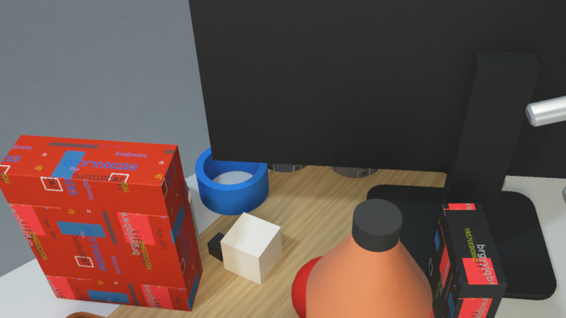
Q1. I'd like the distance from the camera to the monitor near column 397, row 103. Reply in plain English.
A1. Close to 597mm.

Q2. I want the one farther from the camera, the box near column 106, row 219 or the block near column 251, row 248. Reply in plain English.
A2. That would be the block.

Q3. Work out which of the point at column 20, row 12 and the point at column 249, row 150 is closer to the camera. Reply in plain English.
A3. The point at column 249, row 150, I think.

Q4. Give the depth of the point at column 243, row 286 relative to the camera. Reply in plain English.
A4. Its depth is about 691mm.

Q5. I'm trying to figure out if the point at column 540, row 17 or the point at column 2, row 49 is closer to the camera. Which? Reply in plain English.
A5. The point at column 540, row 17 is closer to the camera.

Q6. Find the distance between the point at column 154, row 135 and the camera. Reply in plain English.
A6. 1891mm or so.

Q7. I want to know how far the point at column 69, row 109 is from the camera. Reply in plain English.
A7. Estimated at 2009mm.

